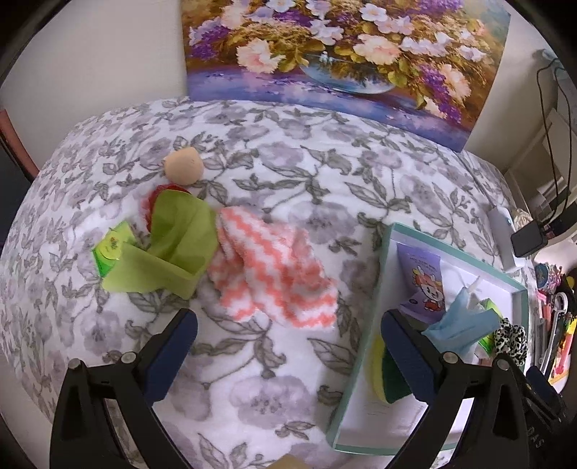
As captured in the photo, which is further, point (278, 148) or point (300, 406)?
point (278, 148)

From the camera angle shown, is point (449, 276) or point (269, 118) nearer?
point (449, 276)

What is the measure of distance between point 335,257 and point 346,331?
7.7cm

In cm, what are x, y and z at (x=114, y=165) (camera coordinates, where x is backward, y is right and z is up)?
(-27.9, -30.2, 14.3)

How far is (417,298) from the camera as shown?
0.173 metres

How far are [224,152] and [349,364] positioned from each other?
0.286 meters

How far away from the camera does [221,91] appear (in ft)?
1.109

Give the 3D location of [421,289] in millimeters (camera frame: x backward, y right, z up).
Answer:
(-174, 123, -38)

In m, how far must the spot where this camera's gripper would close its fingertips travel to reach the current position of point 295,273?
0.039

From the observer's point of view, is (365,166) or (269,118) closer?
(365,166)

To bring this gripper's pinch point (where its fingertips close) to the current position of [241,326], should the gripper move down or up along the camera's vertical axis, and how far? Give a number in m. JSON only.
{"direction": "down", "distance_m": 0.038}

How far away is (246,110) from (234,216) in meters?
0.260

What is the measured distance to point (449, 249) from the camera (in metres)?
0.209

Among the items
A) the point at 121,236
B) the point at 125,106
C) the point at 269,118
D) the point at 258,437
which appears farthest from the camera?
the point at 125,106

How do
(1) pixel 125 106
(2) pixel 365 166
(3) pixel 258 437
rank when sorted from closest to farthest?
(3) pixel 258 437, (2) pixel 365 166, (1) pixel 125 106

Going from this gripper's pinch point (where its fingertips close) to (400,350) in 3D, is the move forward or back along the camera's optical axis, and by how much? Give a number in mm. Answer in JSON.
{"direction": "back", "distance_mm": 47}

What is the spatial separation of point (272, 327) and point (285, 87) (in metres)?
0.384

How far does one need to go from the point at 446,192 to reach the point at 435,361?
32.2 cm

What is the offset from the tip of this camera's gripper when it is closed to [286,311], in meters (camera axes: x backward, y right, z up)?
(-0.028, -0.001, -0.013)

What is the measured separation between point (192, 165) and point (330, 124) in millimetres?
232

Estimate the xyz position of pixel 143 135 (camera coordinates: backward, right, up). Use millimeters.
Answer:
(-311, -270, 210)

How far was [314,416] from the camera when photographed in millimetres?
159

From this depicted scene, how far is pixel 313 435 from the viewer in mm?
150

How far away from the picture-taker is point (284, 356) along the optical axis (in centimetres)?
18.4

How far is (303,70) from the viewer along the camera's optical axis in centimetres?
29.1

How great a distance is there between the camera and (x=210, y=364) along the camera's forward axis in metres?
0.176

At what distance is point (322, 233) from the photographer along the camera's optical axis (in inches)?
9.34
